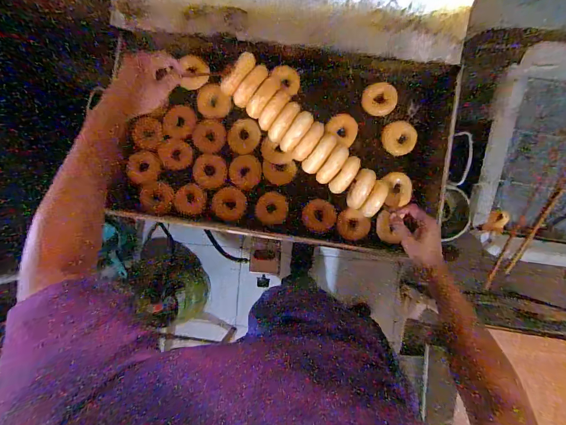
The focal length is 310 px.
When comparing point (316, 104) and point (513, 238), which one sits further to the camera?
point (316, 104)

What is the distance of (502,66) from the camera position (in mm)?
719

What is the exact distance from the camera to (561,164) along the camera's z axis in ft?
2.447

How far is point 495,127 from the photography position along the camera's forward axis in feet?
2.443

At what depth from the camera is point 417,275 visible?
76.9cm

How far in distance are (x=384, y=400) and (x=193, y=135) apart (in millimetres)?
818

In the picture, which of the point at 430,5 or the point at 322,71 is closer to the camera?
the point at 430,5

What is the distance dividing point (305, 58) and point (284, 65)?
2.30 inches

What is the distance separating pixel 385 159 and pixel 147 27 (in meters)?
0.681

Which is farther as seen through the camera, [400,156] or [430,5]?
[400,156]

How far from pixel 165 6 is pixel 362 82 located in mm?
512

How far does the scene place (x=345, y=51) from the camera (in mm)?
783

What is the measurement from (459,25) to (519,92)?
8.01 inches

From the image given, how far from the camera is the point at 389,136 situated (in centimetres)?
83.4

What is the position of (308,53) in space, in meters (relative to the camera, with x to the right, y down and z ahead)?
(0.066, -0.413, 0.807)

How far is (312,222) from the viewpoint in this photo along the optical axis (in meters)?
0.866

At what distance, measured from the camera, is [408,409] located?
67.0cm

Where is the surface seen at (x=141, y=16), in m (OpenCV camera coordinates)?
(-0.328, -0.456, 0.721)

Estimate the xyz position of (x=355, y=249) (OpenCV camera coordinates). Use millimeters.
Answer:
(197, 99, 841)

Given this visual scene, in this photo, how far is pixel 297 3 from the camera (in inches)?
29.11

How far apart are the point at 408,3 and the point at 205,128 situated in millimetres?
580
